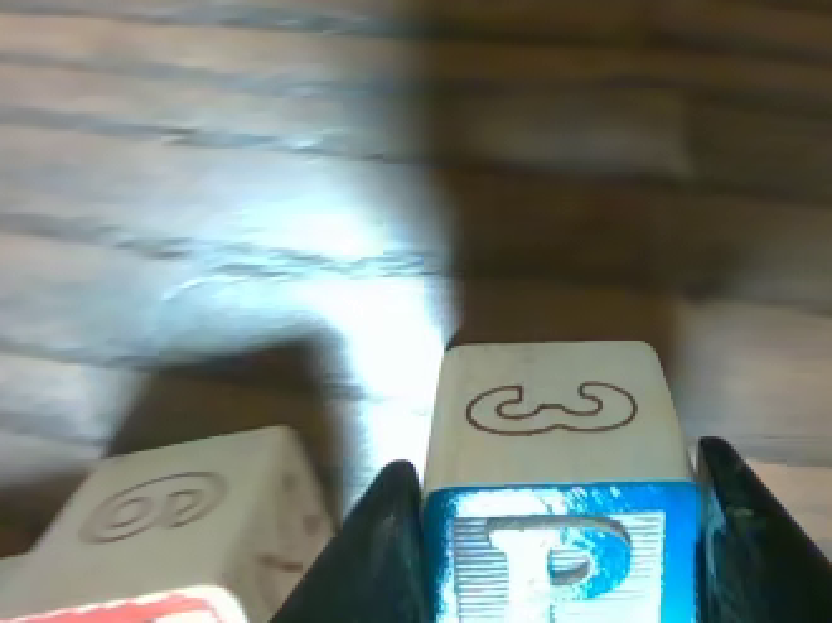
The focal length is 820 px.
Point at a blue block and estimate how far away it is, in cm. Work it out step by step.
Position in the image: (558, 561)
Edge pixels: (429, 580), (694, 580)
Apparent span = 694 - 429 = 265 px
True span ≈ 2.8 cm
Depth = focal length * true span / apparent span = 820 * 2.8 / 265 = 8.7 cm
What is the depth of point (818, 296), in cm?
11.3
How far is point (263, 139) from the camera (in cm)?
10.3
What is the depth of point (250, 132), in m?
0.10
